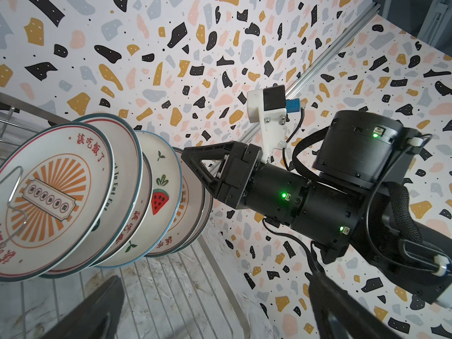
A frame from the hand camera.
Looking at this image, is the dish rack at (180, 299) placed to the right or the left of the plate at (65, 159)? right
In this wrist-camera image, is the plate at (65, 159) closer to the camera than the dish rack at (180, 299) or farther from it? closer
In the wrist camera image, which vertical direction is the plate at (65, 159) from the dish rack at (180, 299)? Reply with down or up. up
